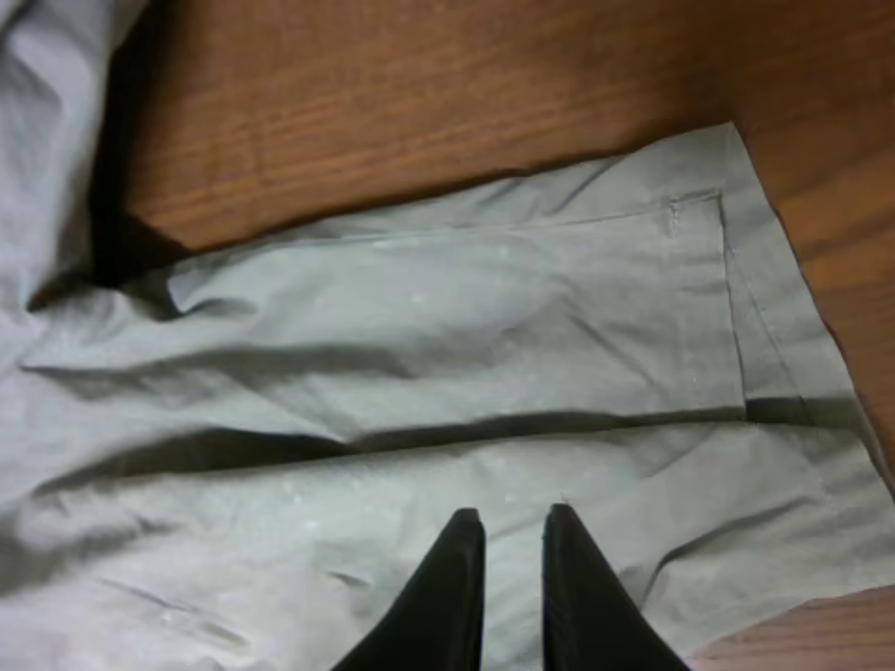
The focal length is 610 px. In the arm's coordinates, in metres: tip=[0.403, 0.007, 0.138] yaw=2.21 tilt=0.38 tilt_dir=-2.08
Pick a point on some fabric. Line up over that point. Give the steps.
Fabric: at (513, 345)
Where the gripper would land: (576, 391)
Offset right in the image ≈ -0.025 m
Offset up in the image ≈ 0.018 m
Image right, in the arm's axes = (cos(yaw), sin(yaw)) = (cos(2.21), sin(2.21)) = (-0.597, 0.803)
Image up, in the arm's axes = (-sin(yaw), cos(yaw)) = (-0.803, -0.597)
Move = offset right * image right + offset up * image up = -0.025 * (-0.597, 0.803) + 0.018 * (-0.803, -0.597) = (0.000, -0.031) m
Goal = tip + move = (0.403, 0.007) + (0.000, -0.031) = (0.403, -0.024) m
Distance to move = sqrt(0.000^2 + (-0.031)^2) = 0.031 m
Lined up to begin with (within 0.02 m)? 0.031 >= 0.02, so no
